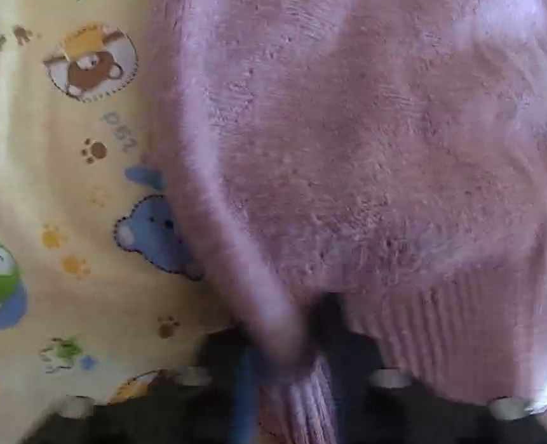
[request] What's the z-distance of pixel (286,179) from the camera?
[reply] 132 mm
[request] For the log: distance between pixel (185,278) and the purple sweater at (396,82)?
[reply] 114 mm
